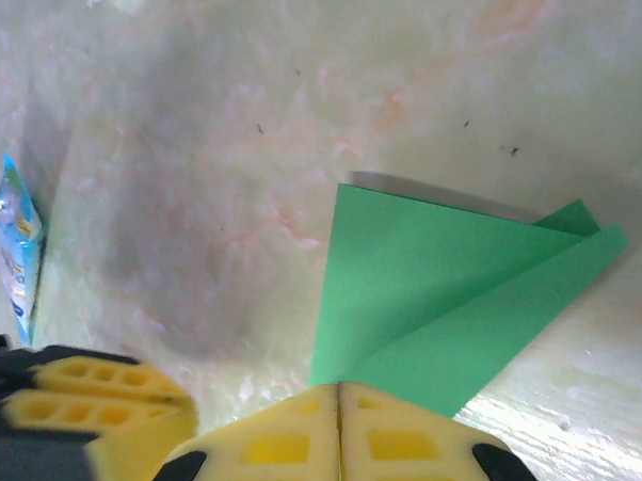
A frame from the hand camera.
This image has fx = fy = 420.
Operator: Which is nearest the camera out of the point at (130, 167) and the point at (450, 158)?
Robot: point at (450, 158)
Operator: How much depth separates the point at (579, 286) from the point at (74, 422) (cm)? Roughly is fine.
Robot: 3
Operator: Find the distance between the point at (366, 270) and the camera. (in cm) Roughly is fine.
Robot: 15
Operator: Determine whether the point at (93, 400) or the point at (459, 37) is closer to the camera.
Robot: point at (459, 37)
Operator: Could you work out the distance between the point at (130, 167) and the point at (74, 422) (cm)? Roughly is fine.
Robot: 16
